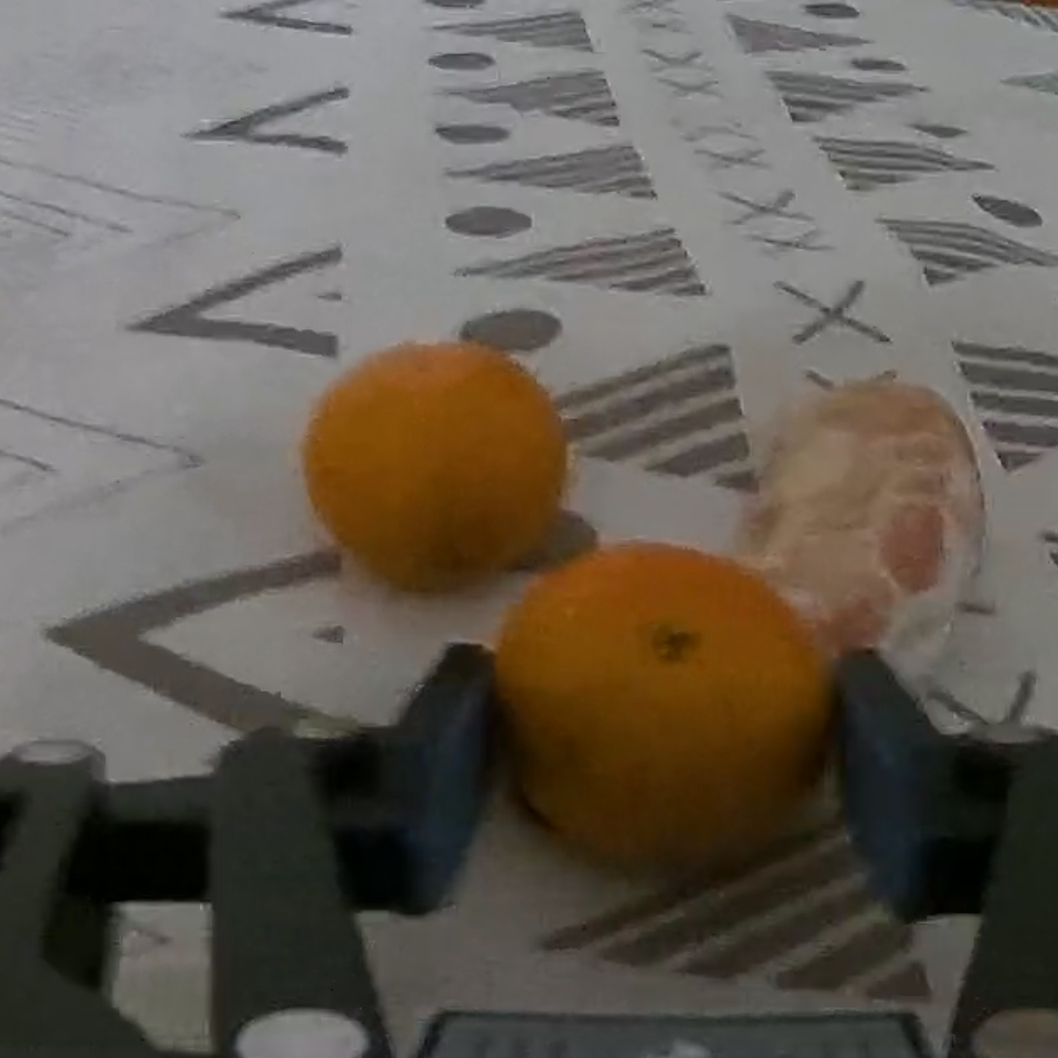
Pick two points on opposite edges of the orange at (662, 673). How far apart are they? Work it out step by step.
Real size ≈ 3.7 cm
Endpoints: (662, 545), (662, 868)
Size in the image = 868 − 545 = 323 px
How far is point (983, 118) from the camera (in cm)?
34.4
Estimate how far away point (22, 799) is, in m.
0.083
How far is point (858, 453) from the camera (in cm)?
20.3
